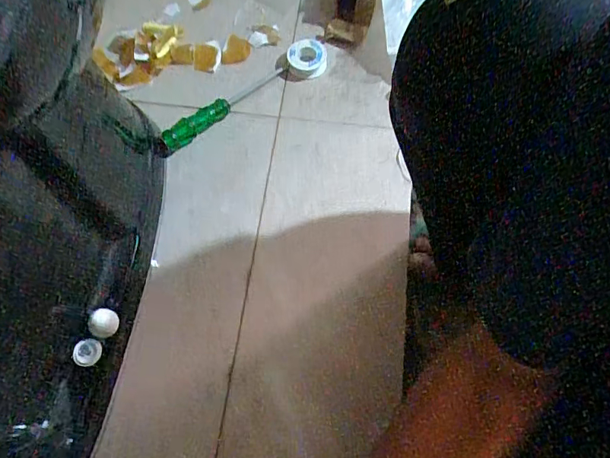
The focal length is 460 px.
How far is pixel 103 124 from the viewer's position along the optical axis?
49.5cm

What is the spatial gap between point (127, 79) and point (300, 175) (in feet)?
0.90

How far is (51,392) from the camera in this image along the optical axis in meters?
0.41

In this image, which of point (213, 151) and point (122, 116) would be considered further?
point (213, 151)

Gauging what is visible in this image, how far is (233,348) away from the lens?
0.48 m

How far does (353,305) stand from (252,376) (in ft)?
0.41

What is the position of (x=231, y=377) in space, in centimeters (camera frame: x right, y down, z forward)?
(-7.4, 15.1, 46.9)

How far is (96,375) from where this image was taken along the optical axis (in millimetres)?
437

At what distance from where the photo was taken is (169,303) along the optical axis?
19.26 inches

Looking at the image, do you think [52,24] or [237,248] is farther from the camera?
[237,248]

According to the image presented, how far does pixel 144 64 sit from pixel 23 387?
1.346ft

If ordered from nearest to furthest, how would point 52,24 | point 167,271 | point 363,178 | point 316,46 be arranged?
point 52,24 < point 167,271 < point 363,178 < point 316,46

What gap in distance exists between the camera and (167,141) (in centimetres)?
54.3

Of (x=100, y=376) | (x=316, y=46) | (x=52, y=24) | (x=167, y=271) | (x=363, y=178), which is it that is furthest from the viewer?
(x=316, y=46)

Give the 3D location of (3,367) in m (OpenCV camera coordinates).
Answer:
(-0.263, 0.121, 0.404)

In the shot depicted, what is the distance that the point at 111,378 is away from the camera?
0.44 m

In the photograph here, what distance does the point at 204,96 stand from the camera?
662mm

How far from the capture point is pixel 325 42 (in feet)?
2.04

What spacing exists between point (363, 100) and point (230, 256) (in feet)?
0.87

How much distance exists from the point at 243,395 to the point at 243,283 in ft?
0.38

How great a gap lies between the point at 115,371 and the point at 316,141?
333 mm

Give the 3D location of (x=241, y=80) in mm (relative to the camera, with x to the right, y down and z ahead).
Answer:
(-87, -204, 636)

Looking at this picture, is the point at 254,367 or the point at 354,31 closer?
the point at 254,367
